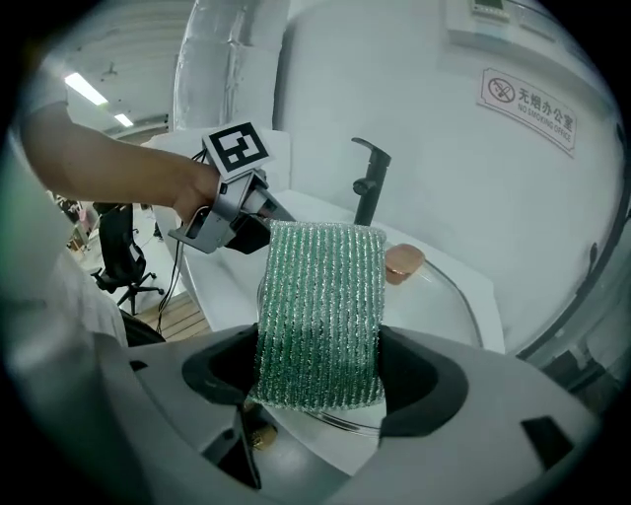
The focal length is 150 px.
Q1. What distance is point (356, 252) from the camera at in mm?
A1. Looks like 88 millimetres.

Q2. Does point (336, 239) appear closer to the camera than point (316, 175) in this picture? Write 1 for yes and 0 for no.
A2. 1

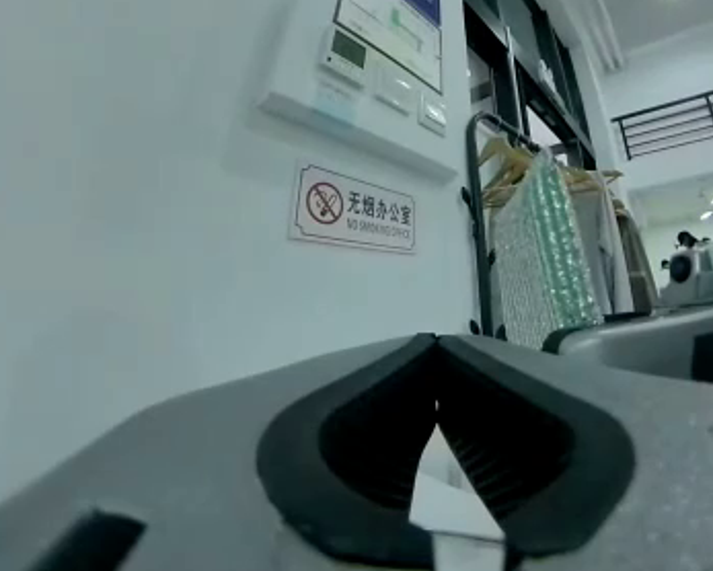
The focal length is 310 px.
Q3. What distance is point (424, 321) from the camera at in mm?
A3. Looks like 589 millimetres.

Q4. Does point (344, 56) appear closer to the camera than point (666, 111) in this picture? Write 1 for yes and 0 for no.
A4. 1

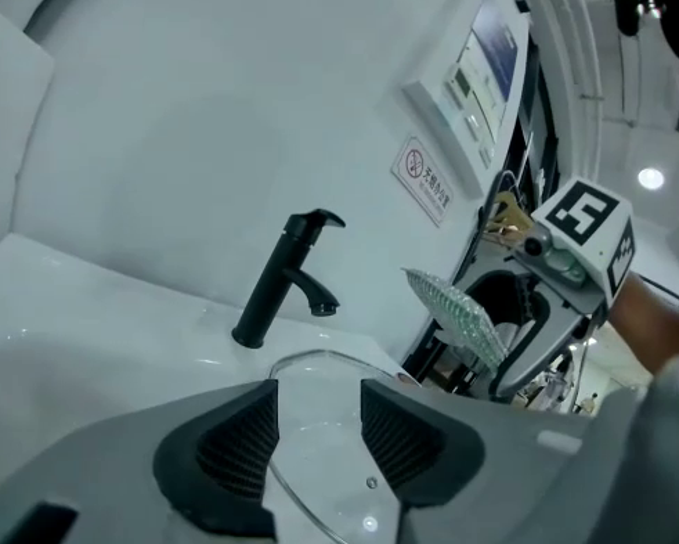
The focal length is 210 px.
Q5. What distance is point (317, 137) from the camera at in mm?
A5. Looks like 317 millimetres.

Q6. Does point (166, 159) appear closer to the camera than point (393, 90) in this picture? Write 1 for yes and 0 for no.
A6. 1

